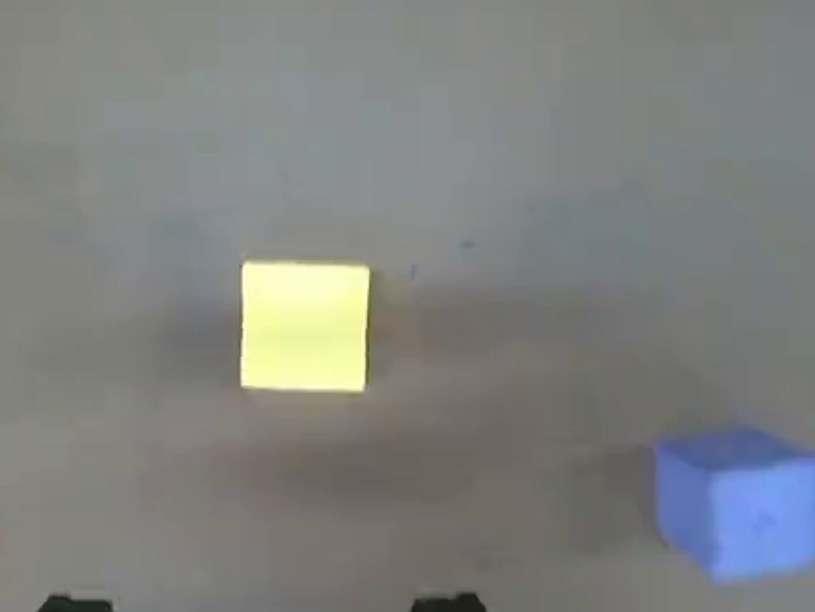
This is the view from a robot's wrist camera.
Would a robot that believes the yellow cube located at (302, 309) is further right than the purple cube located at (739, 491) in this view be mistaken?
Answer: yes
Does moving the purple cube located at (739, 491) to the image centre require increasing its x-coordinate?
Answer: no
